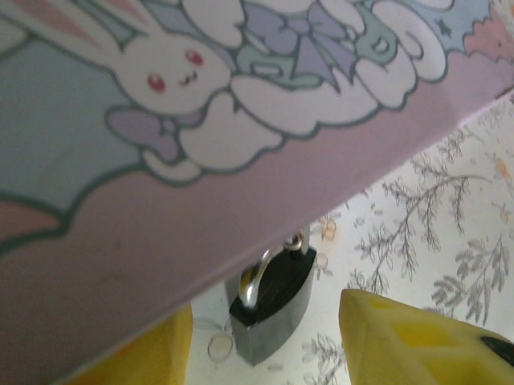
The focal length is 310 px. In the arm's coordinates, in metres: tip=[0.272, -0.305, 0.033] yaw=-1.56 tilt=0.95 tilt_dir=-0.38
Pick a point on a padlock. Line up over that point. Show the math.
Padlock: pixel (271, 300)
Going straight down, the gripper lands at: (265, 307)
Gap right in the image ≈ 0.001 m
Gap up in the image ≈ 0.002 m
Image right, in the arm's axes = (cos(yaw), sin(yaw)) = (cos(-1.56), sin(-1.56)) = (0.011, -1.000)
Image up, in the arm's axes = (-sin(yaw), cos(yaw)) = (1.000, 0.011)
Move = gap right × image right + gap up × image up = 0.001 × (0.011, -1.000) + 0.002 × (1.000, 0.011) = (0.002, -0.001) m
Target = tip + move = (0.272, -0.305) + (0.002, -0.001) = (0.274, -0.306) m
Distance to move = √(0.002² + (-0.001)²) = 0.002 m
Lined up already (within 0.02 m)? 0.002 < 0.02, so yes
